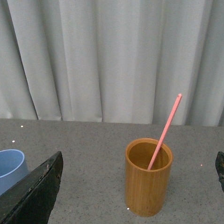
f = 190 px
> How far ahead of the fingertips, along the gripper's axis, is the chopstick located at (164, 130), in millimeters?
195 millimeters
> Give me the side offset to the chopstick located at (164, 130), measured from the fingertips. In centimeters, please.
Right by 7.0 centimeters
